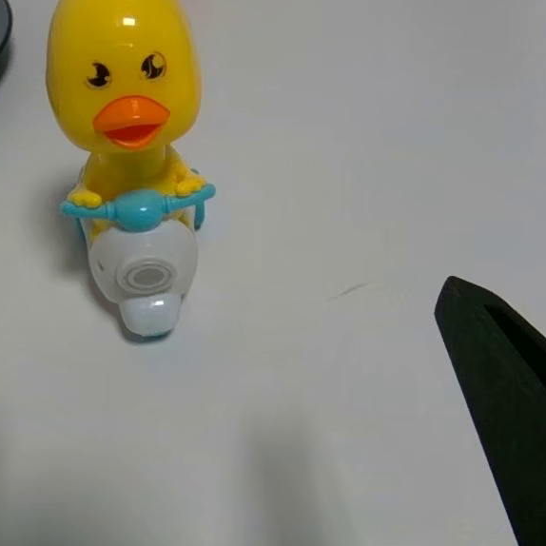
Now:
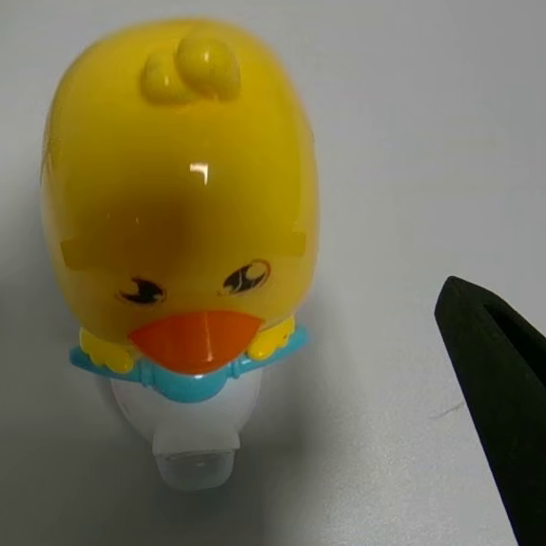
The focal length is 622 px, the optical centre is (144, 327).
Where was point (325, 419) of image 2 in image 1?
[250, 302]
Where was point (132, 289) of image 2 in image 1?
[93, 73]
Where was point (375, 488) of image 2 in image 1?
[290, 338]
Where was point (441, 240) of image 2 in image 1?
[327, 205]
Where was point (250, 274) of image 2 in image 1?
[155, 63]
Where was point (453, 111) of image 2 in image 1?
[328, 144]
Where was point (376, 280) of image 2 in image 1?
[282, 228]
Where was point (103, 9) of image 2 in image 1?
hidden
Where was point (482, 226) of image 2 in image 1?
[355, 198]
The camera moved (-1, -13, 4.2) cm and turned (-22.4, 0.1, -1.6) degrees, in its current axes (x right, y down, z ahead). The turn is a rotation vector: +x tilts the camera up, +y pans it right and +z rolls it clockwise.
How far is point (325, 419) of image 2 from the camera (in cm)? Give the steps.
Same point in image 1: (250, 302)
Lens distortion: small
Without the rotation = (250, 302) rotated by (22.4, -0.1, 1.6) degrees = (264, 44)
Parallax in y = 44 - 419 = -375 px
Pixels from centre = 44 - 327 = -283 px
Depth = (focal length * move down - pixels from centre * move ahead) / parallax = (622 * (-13) - (-283) * 4.2) / (-375) = (-8086 - (-1188.6)) / (-375) = -6897.4 / (-375) = 18.4 cm
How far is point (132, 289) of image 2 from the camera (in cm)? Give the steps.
Same point in image 1: (93, 73)
Lens distortion: small
Without the rotation = (93, 73) rotated by (22.4, -0.1, 1.6) degrees = (90, -289)
Parallax in y = -289 - 289 = -578 px
Pixels from centre = -289 - 327 = -616 px
Depth = (focal length * move down - pixels from centre * move ahead) / parallax = (622 * (-13) - (-616) * 4.2) / (-578) = (-8086 - (-2587.2)) / (-578) = -5498.8 / (-578) = 9.5 cm
